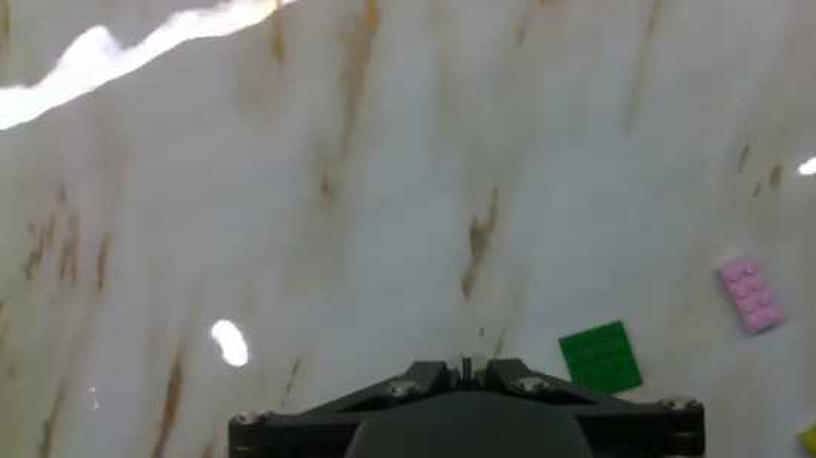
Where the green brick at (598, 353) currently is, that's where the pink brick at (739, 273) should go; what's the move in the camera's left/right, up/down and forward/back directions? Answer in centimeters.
Left by 6 cm, then down by 4 cm, then forward by 1 cm
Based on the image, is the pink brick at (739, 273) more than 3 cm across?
No
